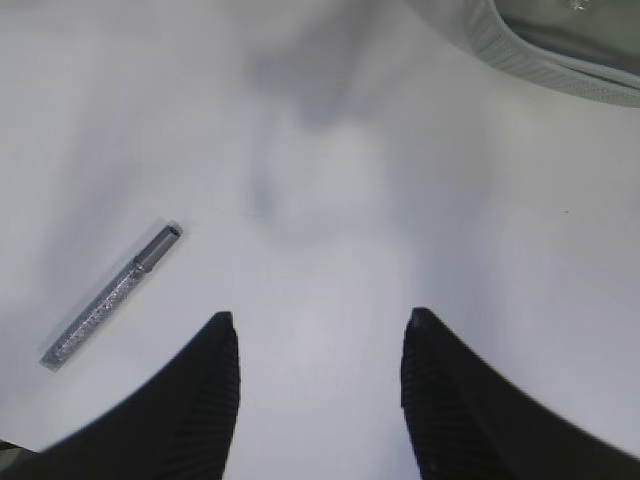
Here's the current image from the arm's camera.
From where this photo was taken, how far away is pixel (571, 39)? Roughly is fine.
0.32 metres.
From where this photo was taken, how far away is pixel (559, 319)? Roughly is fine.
0.33 metres.
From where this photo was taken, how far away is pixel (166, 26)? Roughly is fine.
0.33 metres.
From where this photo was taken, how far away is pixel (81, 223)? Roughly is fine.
0.34 metres.
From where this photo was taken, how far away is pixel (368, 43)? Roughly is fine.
0.32 metres.
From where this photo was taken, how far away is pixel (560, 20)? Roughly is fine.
0.31 metres.
